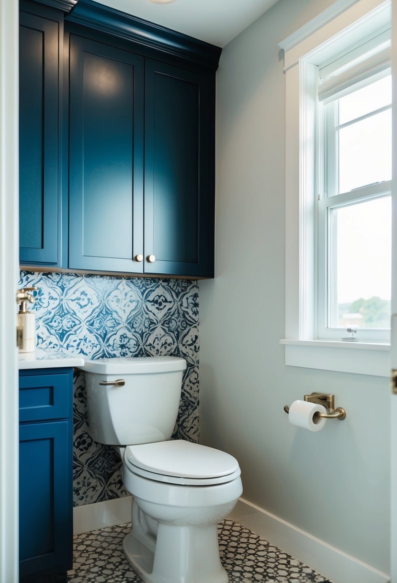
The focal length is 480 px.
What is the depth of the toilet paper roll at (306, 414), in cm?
169.7
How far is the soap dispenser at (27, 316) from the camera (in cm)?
184.7
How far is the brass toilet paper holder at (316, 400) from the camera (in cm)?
173.9
